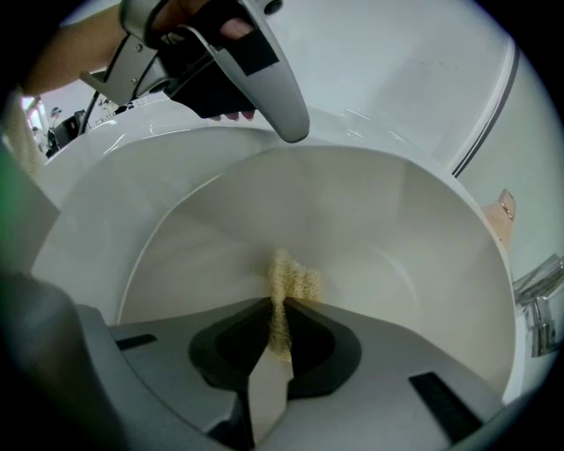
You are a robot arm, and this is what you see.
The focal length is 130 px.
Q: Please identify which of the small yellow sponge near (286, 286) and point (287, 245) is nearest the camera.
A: the small yellow sponge near (286, 286)
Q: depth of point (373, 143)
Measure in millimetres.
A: roughly 224 millimetres
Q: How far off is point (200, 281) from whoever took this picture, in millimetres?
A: roughly 99 millimetres
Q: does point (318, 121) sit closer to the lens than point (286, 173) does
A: no
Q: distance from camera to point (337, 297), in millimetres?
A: roughly 117 millimetres
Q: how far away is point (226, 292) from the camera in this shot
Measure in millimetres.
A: roughly 109 millimetres
